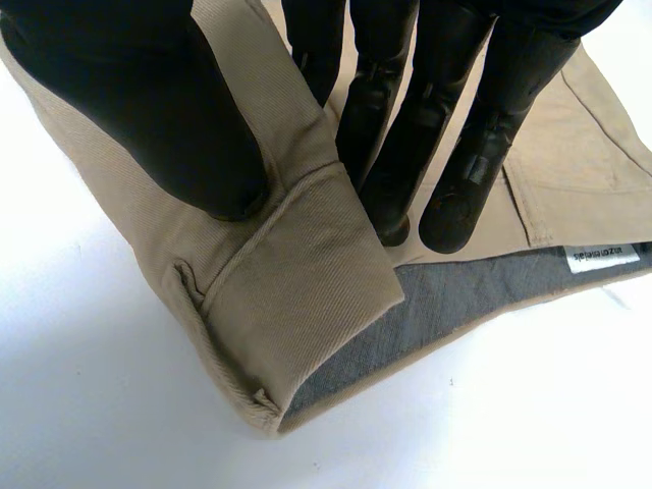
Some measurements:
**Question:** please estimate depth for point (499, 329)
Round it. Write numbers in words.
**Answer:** nineteen centimetres

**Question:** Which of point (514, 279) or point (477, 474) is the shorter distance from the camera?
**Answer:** point (477, 474)

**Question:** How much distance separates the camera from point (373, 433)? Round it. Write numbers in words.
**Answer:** fifteen centimetres

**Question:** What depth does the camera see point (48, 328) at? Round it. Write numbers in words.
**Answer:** thirteen centimetres

